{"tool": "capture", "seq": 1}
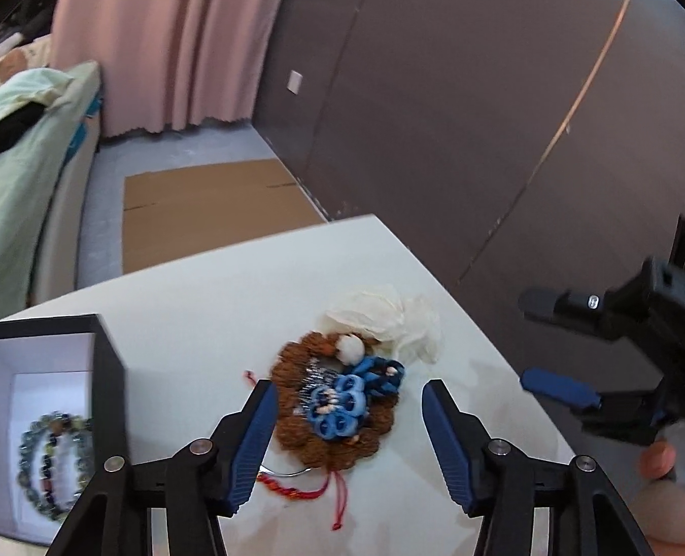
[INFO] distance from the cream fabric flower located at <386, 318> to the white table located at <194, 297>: 5.6 inches
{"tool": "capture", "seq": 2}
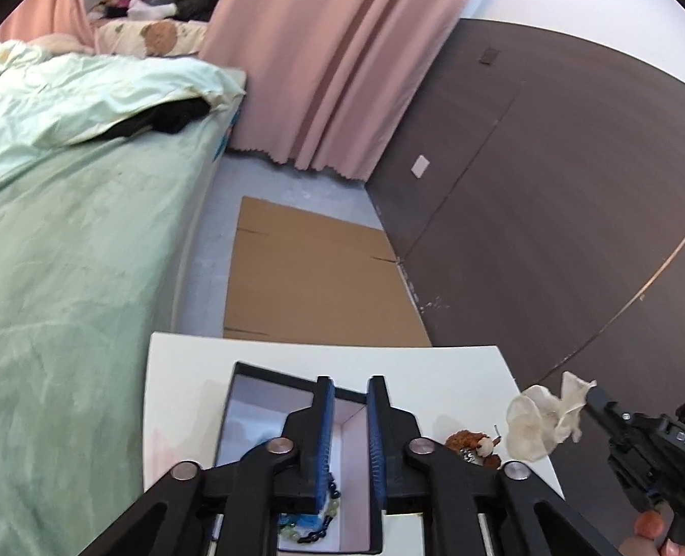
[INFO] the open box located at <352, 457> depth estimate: 7.7 inches
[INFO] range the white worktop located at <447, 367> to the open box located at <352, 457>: 7.3 inches
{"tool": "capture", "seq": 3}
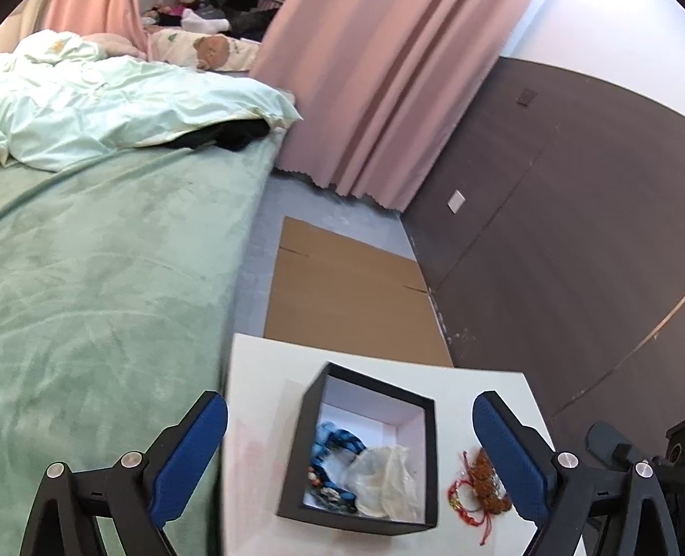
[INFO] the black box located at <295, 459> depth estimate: 7.3 inches
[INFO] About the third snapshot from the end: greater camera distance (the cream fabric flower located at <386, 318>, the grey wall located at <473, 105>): The grey wall
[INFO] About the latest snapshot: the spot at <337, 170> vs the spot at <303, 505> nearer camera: The spot at <303, 505>
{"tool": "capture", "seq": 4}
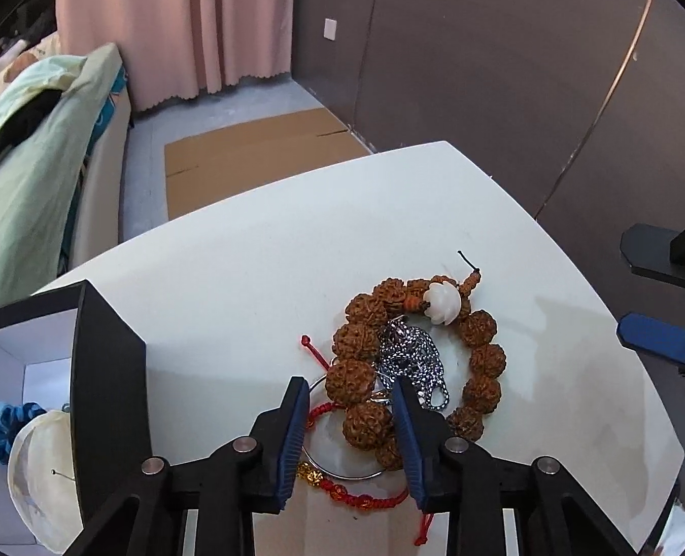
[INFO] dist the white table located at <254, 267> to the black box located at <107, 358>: 3.6 inches
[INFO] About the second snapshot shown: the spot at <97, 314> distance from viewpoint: 8.2 inches
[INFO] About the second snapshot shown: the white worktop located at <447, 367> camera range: 13.4 inches
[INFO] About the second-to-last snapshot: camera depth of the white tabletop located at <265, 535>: 6.1 inches
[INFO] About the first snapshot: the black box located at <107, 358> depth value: 4.9 inches
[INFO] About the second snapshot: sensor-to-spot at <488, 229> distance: 34.7 inches
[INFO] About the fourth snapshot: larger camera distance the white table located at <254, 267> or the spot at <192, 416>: The white table located at <254, 267>
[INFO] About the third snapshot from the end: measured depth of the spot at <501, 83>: 34.2 inches
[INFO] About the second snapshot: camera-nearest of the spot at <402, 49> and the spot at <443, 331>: The spot at <443, 331>
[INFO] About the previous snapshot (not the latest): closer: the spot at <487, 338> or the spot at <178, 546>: The spot at <178, 546>
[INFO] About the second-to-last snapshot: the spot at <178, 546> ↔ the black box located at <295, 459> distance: 4.3 inches
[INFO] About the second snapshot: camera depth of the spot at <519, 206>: 30.7 inches
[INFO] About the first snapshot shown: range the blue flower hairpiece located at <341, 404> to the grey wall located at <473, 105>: 24.8 inches
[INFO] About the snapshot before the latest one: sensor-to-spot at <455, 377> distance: 14.2 inches
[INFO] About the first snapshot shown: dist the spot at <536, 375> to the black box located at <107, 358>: 10.0 inches
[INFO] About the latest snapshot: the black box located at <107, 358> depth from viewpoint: 3.6 inches
